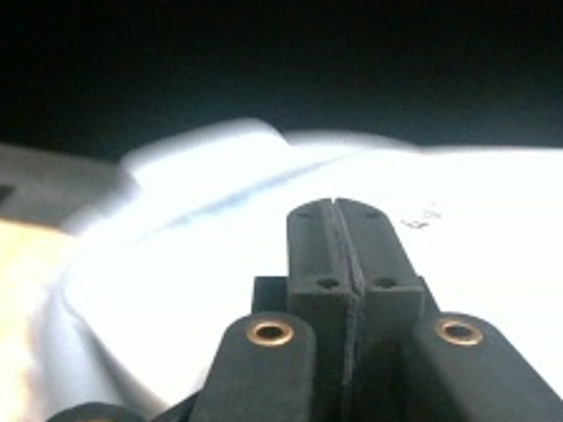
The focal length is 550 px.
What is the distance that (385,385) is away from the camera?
0.273 feet

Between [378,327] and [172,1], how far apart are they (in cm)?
124.2

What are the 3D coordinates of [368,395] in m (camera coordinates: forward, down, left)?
(0.084, 0.029, -0.014)

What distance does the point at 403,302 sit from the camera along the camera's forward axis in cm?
7.9

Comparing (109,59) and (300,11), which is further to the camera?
(109,59)

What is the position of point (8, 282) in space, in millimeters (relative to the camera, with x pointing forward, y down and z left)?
(487, 65, 245)

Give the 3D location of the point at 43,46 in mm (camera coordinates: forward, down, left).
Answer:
(1309, -391, 566)

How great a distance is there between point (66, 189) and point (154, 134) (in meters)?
0.323

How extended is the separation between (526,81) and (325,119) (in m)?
0.436

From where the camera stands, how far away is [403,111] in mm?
1234

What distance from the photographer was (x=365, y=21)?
1.145 m

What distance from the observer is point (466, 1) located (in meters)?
1.087

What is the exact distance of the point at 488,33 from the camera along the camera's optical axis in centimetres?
111.0

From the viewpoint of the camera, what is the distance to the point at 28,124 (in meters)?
1.441

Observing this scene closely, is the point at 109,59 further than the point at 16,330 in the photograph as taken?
Yes

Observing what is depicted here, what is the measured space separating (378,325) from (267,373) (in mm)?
22

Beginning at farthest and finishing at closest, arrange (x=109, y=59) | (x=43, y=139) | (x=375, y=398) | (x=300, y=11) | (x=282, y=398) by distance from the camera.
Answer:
1. (x=43, y=139)
2. (x=109, y=59)
3. (x=300, y=11)
4. (x=375, y=398)
5. (x=282, y=398)

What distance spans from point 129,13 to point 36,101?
1.208 feet

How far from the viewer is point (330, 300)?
8.0 centimetres

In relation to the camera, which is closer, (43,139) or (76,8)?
(76,8)

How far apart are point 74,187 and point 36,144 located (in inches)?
5.84

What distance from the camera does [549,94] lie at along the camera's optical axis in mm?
1148

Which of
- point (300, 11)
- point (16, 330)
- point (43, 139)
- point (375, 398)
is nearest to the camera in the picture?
point (375, 398)
